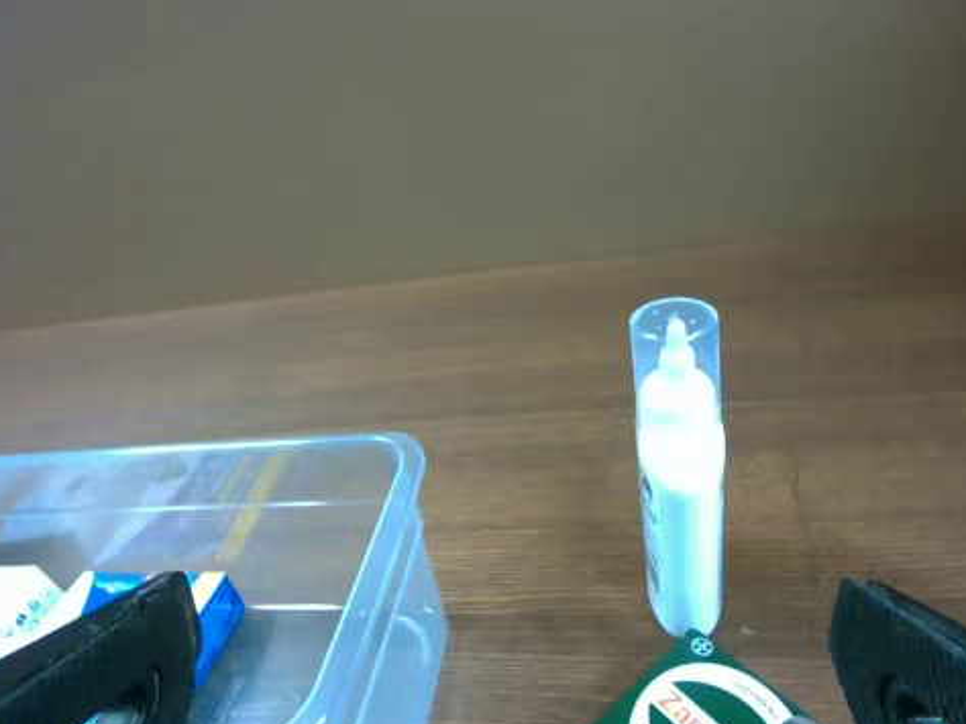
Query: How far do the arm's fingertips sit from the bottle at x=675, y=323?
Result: 134 mm from the fingertips.
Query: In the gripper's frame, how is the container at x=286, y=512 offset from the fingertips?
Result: Go 111 mm left, 112 mm down and 170 mm forward.
